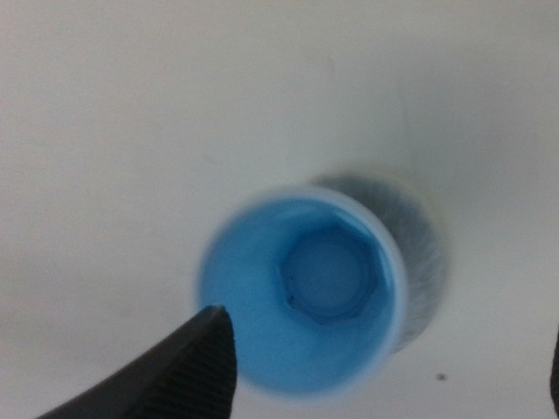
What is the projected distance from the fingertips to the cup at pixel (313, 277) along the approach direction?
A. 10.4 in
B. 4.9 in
B.
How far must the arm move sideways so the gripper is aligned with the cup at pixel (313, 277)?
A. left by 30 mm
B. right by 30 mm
A.
